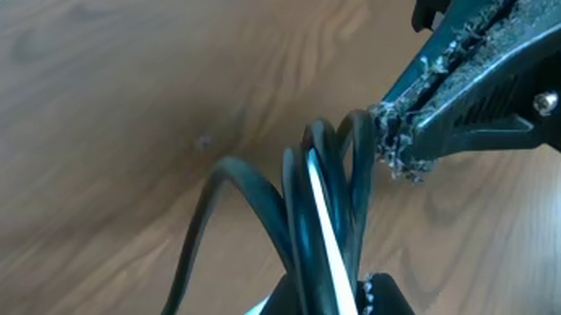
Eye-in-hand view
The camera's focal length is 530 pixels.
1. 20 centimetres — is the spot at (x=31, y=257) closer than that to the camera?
no
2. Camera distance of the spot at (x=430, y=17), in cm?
20 centimetres
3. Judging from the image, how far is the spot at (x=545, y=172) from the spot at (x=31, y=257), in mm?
535 millimetres
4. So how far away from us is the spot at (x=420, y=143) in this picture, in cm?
13 centimetres
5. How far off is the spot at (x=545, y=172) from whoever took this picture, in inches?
24 inches
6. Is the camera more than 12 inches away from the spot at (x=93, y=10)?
yes
